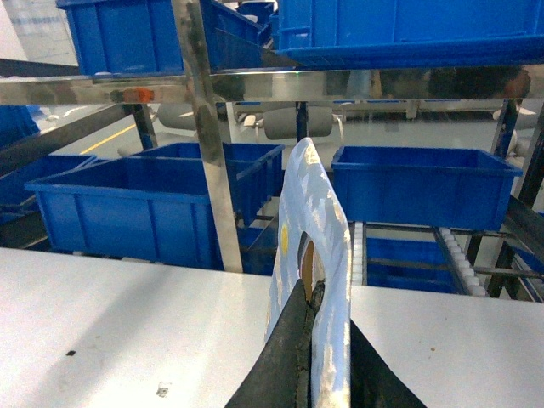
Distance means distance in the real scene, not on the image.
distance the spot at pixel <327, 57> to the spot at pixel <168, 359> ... 18.3 inches.
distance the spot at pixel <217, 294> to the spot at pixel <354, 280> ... 11.2 inches.
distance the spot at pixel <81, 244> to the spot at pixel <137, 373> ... 17.8 inches.
